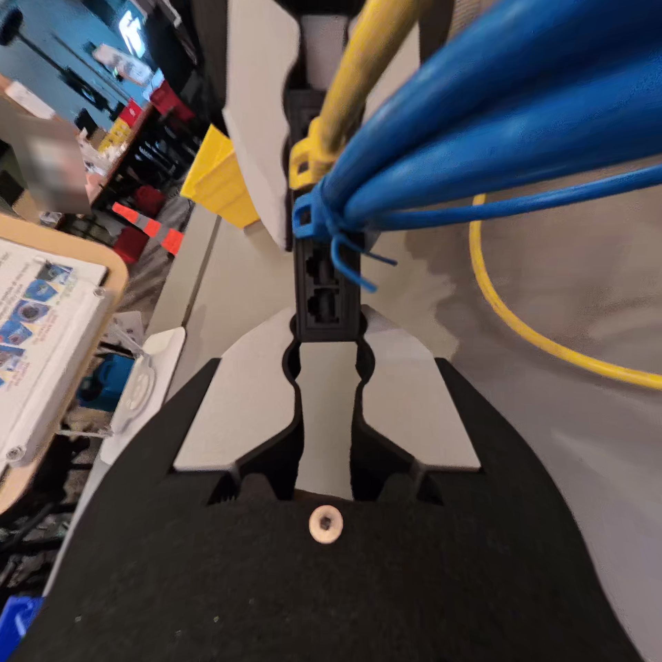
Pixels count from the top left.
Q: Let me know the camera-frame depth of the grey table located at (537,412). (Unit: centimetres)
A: 15.6 centimeters
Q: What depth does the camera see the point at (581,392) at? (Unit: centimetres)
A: 14.8 centimeters
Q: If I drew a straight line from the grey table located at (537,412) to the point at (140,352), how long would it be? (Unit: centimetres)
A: 57.3 centimeters
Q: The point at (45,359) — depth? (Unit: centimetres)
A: 32.3 centimeters
